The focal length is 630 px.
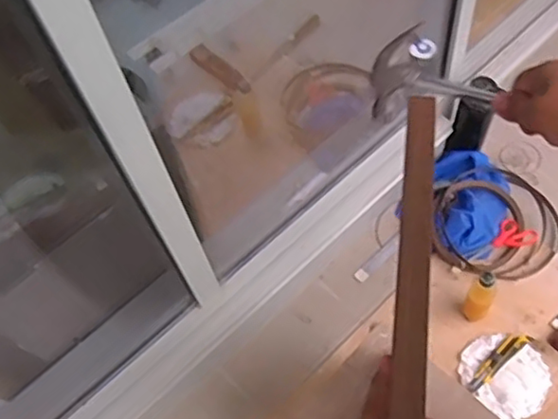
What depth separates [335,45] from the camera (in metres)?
1.796

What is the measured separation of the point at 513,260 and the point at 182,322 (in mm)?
731

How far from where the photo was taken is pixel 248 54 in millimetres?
1753

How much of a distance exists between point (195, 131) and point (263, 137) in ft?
0.591

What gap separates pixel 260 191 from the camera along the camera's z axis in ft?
5.125

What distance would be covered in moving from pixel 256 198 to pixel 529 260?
2.136 feet

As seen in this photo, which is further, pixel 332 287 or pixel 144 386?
pixel 332 287

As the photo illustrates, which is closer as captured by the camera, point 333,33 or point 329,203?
point 329,203

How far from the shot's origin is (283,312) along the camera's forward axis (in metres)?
1.358

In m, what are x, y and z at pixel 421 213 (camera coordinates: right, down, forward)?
(0.101, 0.003, 0.445)

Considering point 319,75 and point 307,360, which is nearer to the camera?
point 307,360

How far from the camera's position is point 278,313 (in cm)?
135.6

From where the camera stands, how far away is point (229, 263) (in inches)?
59.20

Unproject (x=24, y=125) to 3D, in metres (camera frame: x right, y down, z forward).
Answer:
(-0.668, -0.220, 1.700)

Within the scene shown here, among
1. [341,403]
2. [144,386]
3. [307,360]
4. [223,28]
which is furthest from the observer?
[223,28]

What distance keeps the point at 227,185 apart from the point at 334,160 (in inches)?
10.94

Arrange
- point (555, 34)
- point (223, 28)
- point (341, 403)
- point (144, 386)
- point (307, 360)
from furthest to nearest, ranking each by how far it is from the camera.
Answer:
point (223, 28), point (555, 34), point (307, 360), point (144, 386), point (341, 403)

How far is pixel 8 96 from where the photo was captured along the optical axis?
1.769 meters

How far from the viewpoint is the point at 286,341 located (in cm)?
135.1

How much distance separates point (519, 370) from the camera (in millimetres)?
1265

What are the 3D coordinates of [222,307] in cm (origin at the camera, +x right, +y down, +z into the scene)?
(-10.8, 18.7, 120.9)

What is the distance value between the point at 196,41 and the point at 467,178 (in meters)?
0.820

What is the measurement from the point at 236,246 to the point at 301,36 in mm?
657
